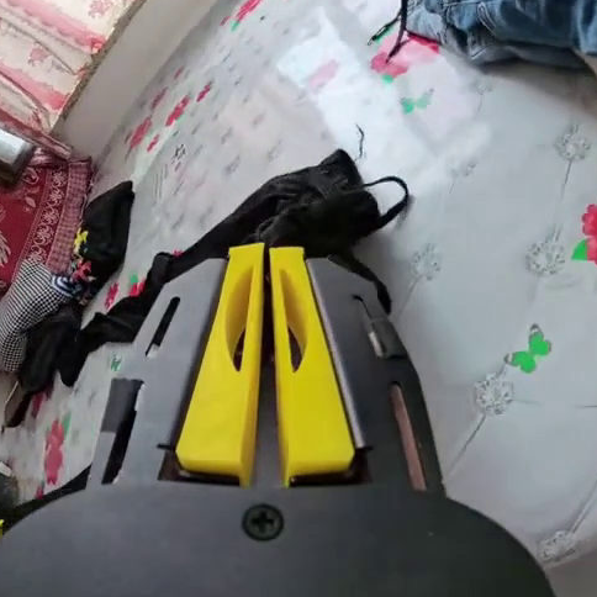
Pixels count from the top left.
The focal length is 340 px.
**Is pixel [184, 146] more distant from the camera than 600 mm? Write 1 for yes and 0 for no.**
1

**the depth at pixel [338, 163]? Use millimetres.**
Approx. 538 mm.

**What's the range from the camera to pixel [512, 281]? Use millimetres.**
Approx. 355 mm.

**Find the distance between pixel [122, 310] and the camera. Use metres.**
Approx. 0.905 m.

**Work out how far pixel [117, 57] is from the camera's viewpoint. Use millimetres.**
Approx. 1747 mm.

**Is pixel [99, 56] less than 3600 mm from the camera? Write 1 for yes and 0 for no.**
1

